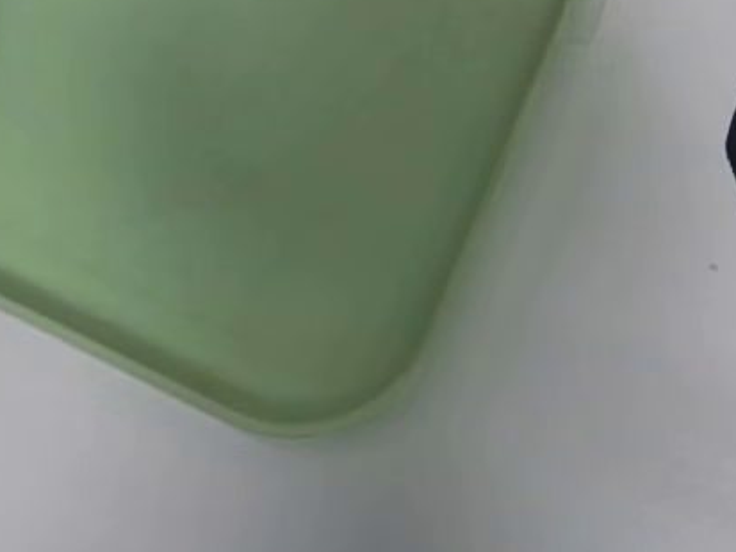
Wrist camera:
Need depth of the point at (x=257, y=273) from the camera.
That's 27.3 centimeters.
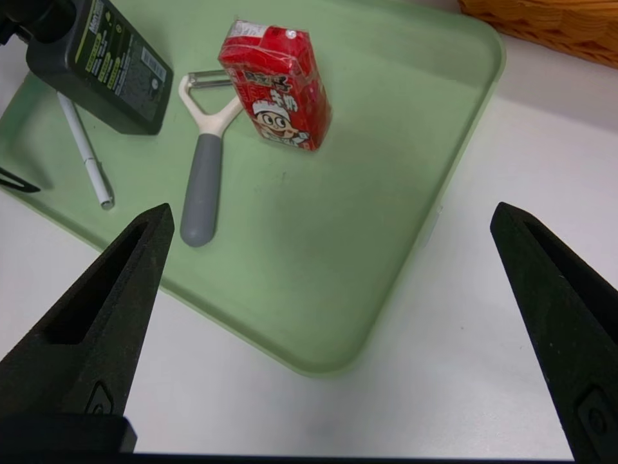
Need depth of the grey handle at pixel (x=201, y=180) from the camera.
That's 30.2 centimeters.
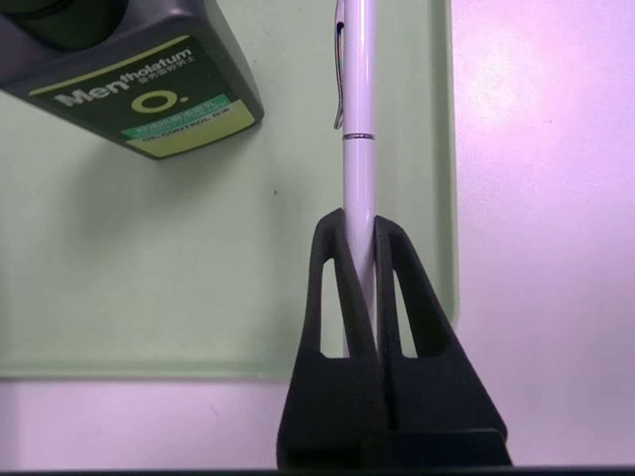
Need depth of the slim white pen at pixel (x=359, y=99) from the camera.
That's 11.9 centimeters.
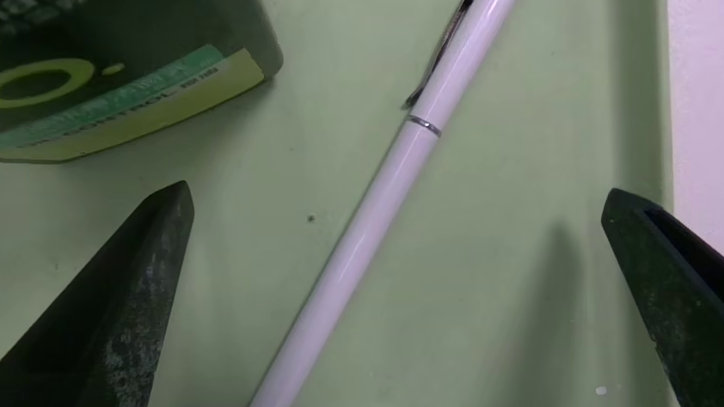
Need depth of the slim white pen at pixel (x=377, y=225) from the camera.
That's 13.6 centimeters.
